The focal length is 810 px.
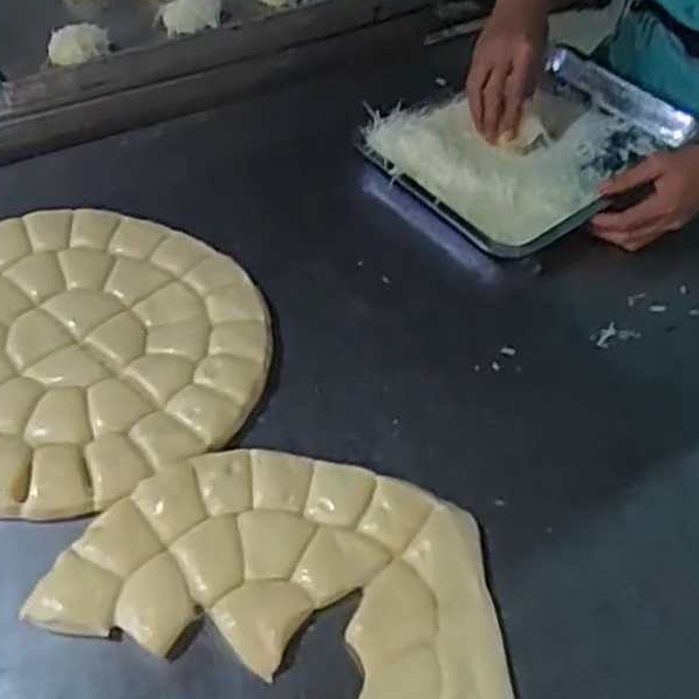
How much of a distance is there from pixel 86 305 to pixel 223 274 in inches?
4.99

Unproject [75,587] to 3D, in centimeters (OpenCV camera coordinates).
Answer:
(-18.7, 16.2, 55.0)

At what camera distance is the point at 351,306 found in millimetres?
763

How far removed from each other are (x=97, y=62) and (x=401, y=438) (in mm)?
499

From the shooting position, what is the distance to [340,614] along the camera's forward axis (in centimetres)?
57.1

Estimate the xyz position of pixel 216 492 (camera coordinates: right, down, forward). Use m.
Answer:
(-0.100, 0.106, 0.603)

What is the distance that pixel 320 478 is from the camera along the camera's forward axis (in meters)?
0.62

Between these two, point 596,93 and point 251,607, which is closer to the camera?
point 251,607

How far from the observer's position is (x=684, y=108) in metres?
0.96

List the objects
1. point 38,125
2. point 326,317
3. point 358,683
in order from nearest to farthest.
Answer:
point 358,683
point 326,317
point 38,125

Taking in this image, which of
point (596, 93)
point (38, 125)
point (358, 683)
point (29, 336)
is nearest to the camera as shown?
point (358, 683)

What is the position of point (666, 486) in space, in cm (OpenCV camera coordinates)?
(24.8, 10.7, 65.5)

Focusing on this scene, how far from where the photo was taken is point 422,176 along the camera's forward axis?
81.8 cm

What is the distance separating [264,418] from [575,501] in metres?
0.26

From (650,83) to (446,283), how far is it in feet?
1.41

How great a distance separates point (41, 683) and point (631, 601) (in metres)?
0.41

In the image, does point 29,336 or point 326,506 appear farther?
point 29,336

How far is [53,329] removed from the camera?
27.11 inches

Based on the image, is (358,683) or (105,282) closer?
(358,683)

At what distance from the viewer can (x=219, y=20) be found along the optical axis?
936 mm

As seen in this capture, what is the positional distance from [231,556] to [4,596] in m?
0.16

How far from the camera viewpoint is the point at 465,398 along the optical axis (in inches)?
27.74

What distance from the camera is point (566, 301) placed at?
770 mm
